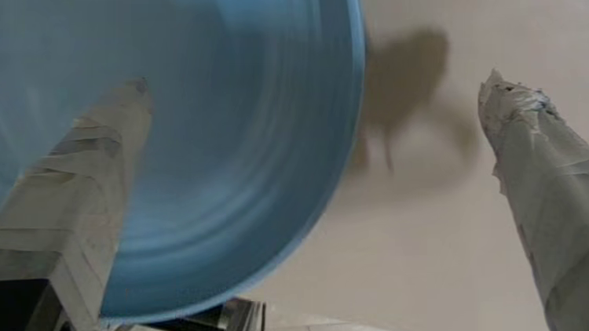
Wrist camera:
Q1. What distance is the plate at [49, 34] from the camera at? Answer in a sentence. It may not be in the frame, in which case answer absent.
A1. The depth is 15.6 cm.

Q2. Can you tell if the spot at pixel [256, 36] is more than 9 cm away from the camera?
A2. yep

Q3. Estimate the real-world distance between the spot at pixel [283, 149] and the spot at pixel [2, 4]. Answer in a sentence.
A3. I'd say 10.1 cm.

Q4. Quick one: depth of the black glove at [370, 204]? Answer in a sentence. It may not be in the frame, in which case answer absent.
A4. absent

